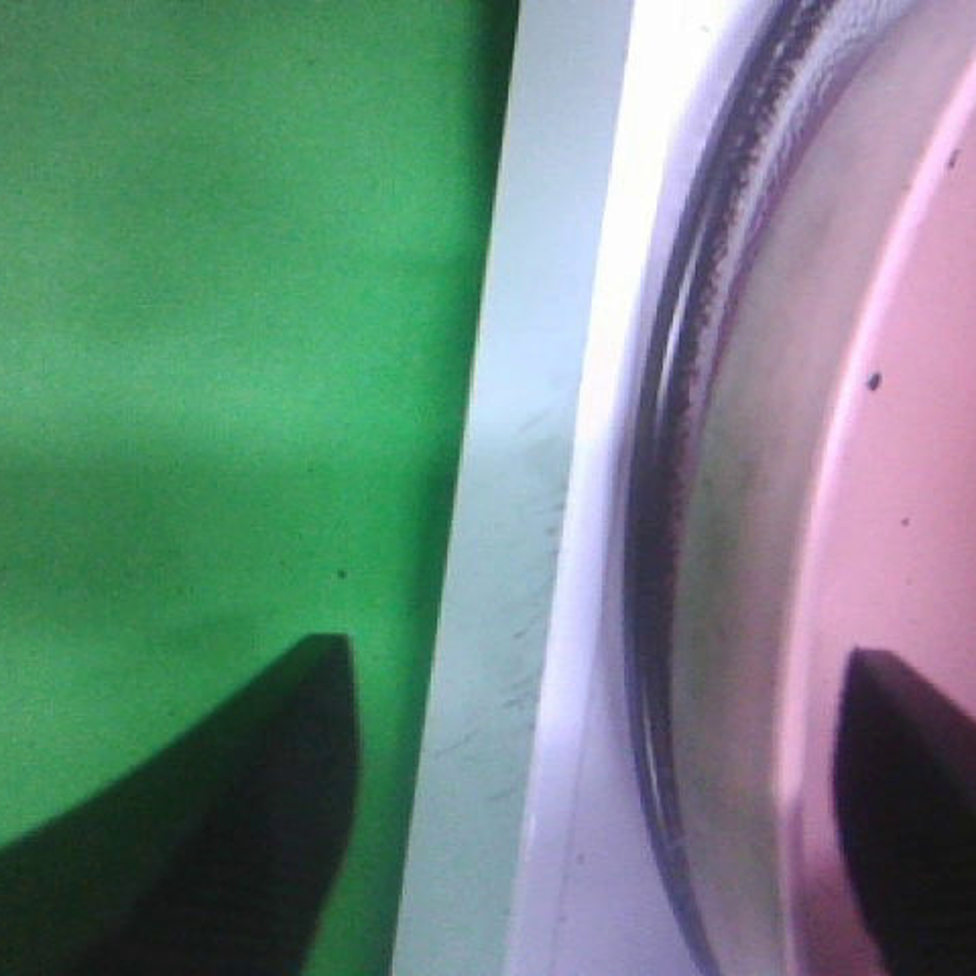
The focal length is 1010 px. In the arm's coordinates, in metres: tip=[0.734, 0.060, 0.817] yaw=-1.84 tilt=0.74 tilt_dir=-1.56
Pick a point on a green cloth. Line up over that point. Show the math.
Green cloth: at (202, 308)
Going straight down, the gripper lands at: (611, 713)
Error right in the picture ~ -0.023 m
Error up in the picture ~ 0.046 m
Picture right, in the arm's axes = (cos(yaw), sin(yaw)) = (cos(-1.84), sin(-1.84)) = (-0.266, -0.964)
Picture up, in the arm's axes = (-sin(yaw), cos(yaw)) = (0.964, -0.266)
Move = error right * picture right + error up * picture up = -0.023 * (-0.266, -0.964) + 0.046 * (0.964, -0.266) = (0.050, 0.010) m
New position = tip + move = (0.734, 0.060) + (0.050, 0.010) = (0.784, 0.070) m
Length of the move = sqrt(0.050**2 + 0.010**2) = 0.051 m
Already lined up (within 0.02 m)? 0.051 >= 0.02, so no
